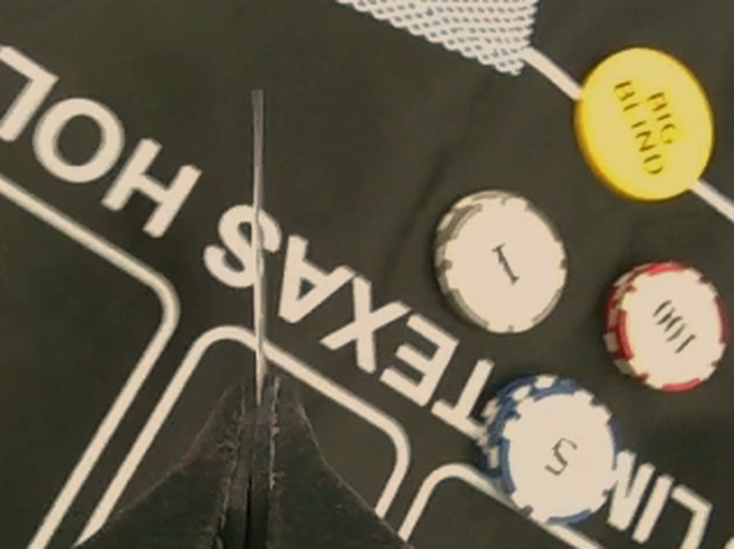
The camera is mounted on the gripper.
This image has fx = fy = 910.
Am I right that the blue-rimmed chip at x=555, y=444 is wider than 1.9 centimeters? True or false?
True.
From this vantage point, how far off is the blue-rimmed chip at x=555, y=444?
26.4 centimeters.
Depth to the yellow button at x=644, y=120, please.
29.6 centimeters.
